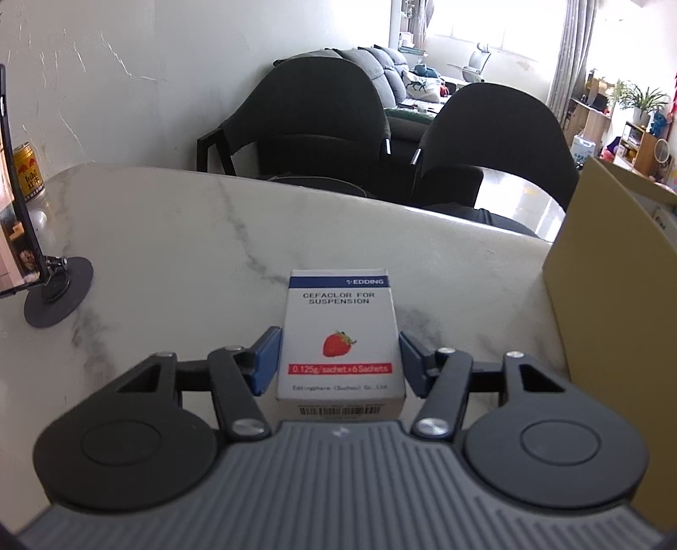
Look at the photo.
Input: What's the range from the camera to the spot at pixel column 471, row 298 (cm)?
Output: About 23.1 centimetres.
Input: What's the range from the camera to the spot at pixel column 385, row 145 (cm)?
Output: About 73.0 centimetres.
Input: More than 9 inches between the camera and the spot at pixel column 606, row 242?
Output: No.
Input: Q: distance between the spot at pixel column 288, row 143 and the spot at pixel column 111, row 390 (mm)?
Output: About 1060 millimetres.
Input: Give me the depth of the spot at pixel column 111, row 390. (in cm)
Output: About 6.4 centimetres.
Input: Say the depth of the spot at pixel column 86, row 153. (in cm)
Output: About 44.5 centimetres.
